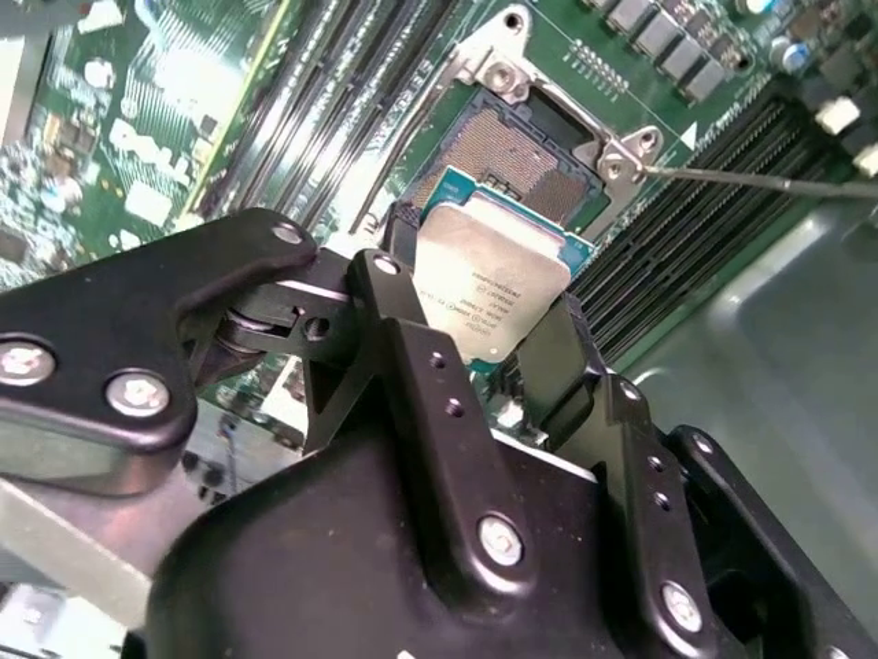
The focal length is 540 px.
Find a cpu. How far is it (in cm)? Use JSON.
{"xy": [493, 282], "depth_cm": 14.8}
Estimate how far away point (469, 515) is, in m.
0.063
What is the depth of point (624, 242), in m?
0.189
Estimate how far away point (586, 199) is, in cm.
18.1
